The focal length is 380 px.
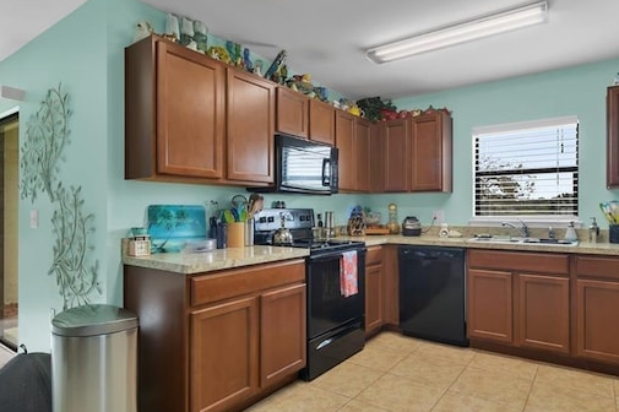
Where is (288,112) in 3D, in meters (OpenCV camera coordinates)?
(-0.16, -0.78, 3.14)

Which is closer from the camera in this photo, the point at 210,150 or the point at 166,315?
the point at 166,315

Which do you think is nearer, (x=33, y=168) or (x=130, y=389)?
(x=130, y=389)

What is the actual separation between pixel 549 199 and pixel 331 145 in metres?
2.18

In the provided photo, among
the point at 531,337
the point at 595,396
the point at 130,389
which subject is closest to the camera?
the point at 130,389

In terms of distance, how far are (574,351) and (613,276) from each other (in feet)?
2.13

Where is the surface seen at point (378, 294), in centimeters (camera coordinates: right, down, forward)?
(67, 86, 359)

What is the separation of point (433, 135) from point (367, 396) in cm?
261

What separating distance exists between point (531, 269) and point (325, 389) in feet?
6.17

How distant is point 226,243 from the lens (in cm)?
283

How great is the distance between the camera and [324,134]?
3579 millimetres

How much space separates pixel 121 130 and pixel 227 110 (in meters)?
0.65

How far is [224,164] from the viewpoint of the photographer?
2.61 meters

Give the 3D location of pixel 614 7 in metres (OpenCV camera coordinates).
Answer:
(2.00, -1.30, 2.29)

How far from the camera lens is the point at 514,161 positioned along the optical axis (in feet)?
12.0

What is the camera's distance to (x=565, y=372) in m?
2.70

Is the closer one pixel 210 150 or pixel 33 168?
pixel 210 150

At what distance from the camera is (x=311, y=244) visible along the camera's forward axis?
3074 mm

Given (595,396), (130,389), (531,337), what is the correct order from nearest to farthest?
(130,389) → (595,396) → (531,337)

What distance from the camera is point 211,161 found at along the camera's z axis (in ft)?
8.27

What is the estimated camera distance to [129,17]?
8.02 ft

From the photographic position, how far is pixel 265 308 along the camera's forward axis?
2.40 metres

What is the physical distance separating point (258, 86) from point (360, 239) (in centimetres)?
172
